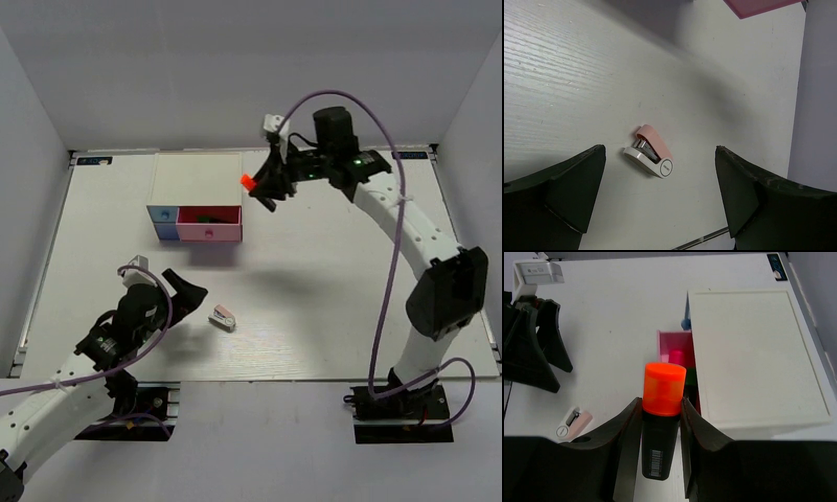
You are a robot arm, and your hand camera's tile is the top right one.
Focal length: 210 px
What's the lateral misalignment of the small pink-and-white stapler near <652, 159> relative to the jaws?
1.1 centimetres left
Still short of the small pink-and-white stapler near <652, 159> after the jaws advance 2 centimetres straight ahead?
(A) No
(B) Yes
B
